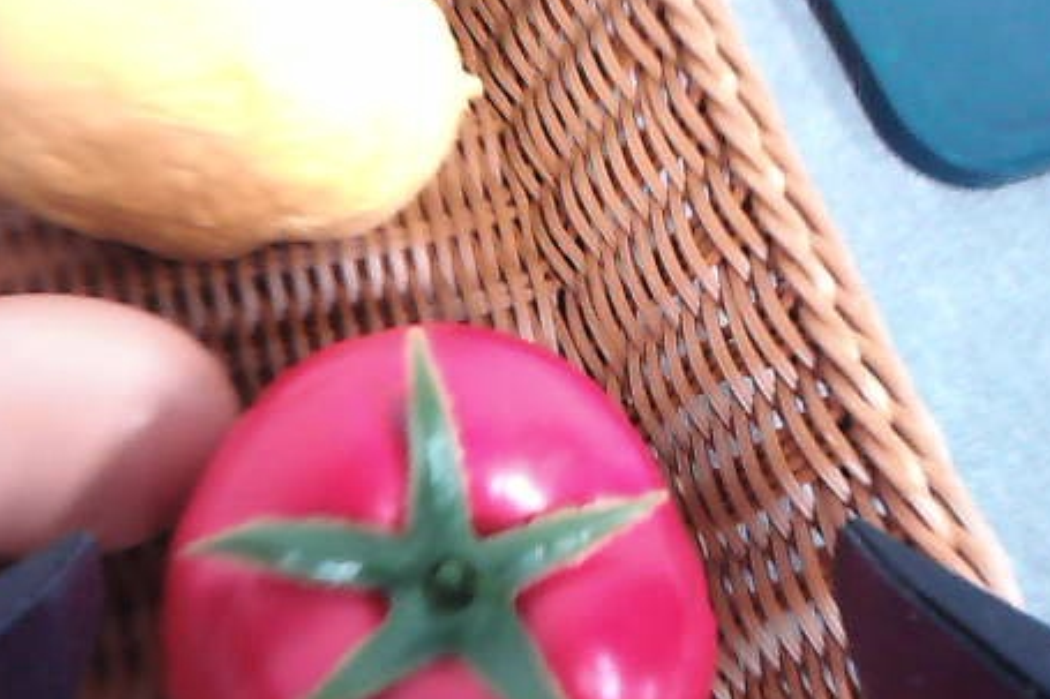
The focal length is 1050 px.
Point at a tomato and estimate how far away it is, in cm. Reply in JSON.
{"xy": [441, 626], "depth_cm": 12.8}
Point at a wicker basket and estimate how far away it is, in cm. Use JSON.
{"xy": [621, 215], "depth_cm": 20.9}
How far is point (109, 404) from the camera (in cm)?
16.8
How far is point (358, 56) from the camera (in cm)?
18.1
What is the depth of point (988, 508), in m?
0.23
